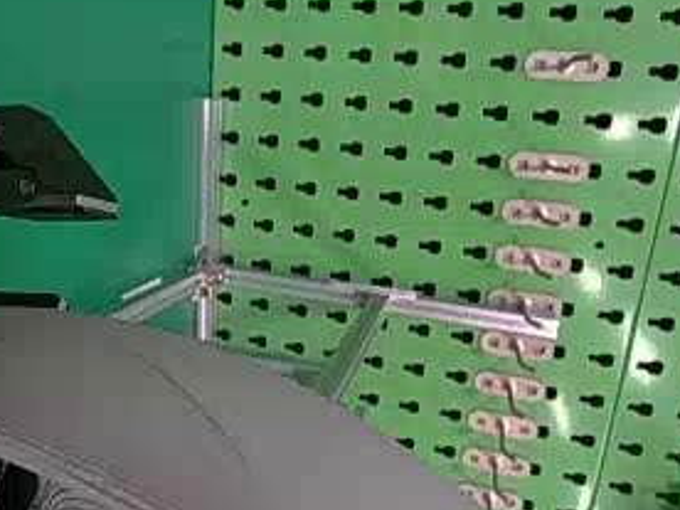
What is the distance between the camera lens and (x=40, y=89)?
360 millimetres

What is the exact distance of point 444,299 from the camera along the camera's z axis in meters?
0.580

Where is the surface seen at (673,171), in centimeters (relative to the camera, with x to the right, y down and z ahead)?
(32.1, -8.0, 51.5)

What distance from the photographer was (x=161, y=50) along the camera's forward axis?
1.603 ft

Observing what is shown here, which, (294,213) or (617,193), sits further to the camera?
(294,213)

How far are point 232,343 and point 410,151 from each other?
308 mm

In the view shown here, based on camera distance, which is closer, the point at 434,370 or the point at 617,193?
the point at 617,193

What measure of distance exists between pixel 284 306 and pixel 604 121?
1.295ft

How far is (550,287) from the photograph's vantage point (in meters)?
0.554

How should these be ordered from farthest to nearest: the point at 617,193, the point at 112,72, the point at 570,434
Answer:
the point at 570,434 → the point at 617,193 → the point at 112,72

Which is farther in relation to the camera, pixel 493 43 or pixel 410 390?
pixel 410 390

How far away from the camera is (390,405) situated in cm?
61.1

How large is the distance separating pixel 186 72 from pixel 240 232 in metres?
0.189

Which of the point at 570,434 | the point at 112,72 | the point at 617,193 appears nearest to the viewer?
the point at 112,72

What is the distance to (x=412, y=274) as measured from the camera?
58.7 cm

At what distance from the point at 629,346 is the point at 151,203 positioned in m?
0.496

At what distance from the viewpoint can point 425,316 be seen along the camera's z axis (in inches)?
22.79

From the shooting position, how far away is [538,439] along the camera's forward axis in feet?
1.882

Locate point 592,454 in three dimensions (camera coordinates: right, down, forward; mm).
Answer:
(267, 211, 562)

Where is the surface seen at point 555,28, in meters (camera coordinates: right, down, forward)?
(0.211, -0.222, 0.526)

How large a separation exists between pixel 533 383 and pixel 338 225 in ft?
0.886

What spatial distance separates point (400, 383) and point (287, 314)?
15.4cm

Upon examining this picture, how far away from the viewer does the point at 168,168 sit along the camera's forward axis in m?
0.523
